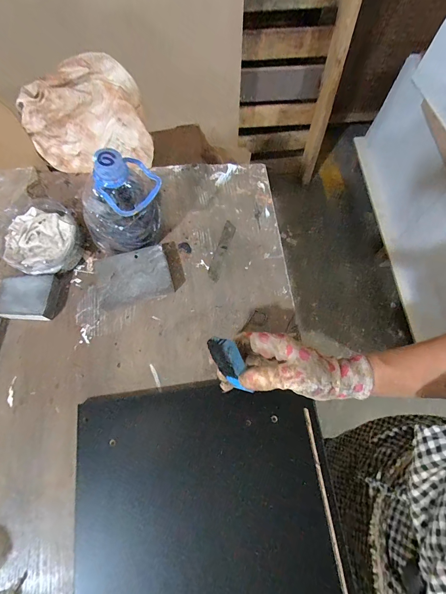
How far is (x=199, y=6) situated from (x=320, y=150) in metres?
0.835

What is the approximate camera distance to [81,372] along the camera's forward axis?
395mm

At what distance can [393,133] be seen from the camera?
4.119 feet

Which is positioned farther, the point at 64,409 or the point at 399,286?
the point at 399,286

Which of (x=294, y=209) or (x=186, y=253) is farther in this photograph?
(x=294, y=209)

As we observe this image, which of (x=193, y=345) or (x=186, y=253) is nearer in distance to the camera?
(x=193, y=345)

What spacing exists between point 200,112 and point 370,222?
937 mm

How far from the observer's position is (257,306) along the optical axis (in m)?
0.425

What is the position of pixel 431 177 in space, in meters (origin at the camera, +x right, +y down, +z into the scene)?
(0.700, -0.401, 1.024)

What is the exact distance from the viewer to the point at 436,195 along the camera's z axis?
1013 millimetres

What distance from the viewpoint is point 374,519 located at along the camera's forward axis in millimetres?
382

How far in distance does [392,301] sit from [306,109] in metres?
0.927

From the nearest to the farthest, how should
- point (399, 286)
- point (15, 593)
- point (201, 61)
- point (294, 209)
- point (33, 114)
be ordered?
1. point (15, 593)
2. point (33, 114)
3. point (201, 61)
4. point (399, 286)
5. point (294, 209)

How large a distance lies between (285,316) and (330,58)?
121.6 cm

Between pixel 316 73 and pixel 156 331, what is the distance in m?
1.293

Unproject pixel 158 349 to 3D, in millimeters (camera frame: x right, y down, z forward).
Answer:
(-85, 70, 405)

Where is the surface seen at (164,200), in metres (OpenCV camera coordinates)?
(-0.091, -0.150, 0.474)

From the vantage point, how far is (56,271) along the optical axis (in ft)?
1.391

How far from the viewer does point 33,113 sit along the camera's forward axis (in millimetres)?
419

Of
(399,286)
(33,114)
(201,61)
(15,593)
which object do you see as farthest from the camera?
(399,286)

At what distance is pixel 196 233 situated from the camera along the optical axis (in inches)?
18.18

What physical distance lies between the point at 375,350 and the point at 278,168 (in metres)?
0.996

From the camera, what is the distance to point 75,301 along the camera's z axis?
42.8cm
